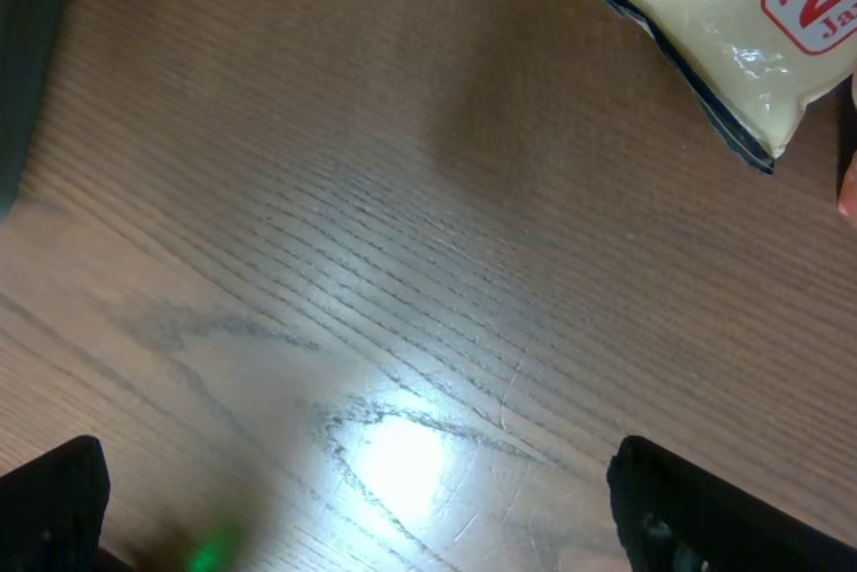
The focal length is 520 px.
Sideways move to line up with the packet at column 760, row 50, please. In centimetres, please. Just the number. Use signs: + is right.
+10.5
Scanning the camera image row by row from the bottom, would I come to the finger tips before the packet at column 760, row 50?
yes
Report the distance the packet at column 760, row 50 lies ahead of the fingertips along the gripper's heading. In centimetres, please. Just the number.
7.4
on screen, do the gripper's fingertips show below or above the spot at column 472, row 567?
above
